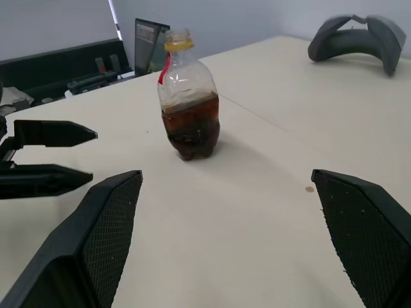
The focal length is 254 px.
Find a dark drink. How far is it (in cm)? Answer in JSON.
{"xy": [191, 126], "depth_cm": 30.6}
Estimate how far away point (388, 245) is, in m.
0.062
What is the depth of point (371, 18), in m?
0.441
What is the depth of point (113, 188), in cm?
7.5
